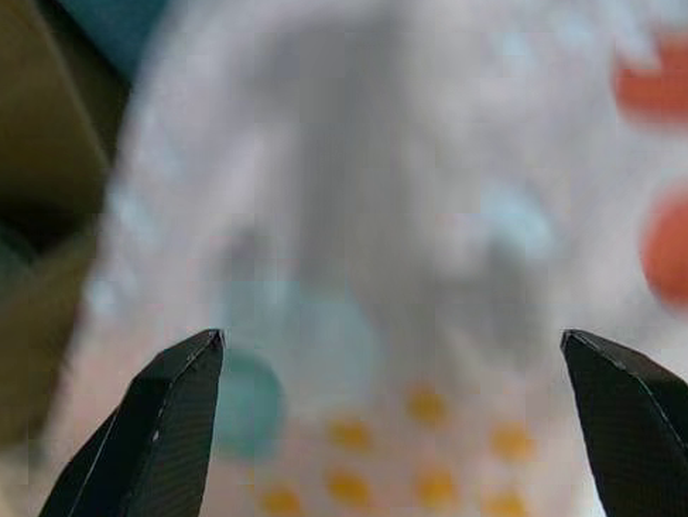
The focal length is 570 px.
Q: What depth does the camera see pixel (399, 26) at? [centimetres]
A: 19.3 cm.
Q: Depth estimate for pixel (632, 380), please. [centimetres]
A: 8.6 cm.
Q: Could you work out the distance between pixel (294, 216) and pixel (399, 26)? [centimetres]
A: 7.5 cm.
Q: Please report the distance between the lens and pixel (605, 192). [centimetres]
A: 16.8 cm.
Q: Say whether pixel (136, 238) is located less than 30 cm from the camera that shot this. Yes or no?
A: Yes.
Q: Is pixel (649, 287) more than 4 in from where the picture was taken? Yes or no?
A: Yes.
